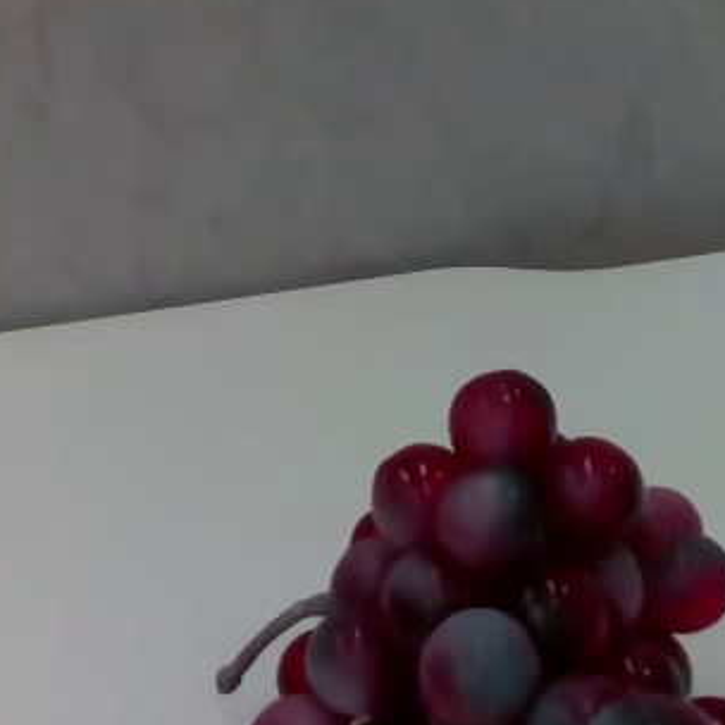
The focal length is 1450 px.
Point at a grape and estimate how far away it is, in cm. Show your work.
Position in the image: (480, 666)
Edges: (420, 671), (537, 671)
Span in the image = 537 - 420 = 117 px
Real span ≈ 1.7 cm
Depth = focal length × real span / span in the image = 1450 × 1.7 / 117 = 21.1 cm
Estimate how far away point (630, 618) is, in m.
0.24
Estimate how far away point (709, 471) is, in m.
0.36
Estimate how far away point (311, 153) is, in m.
0.49
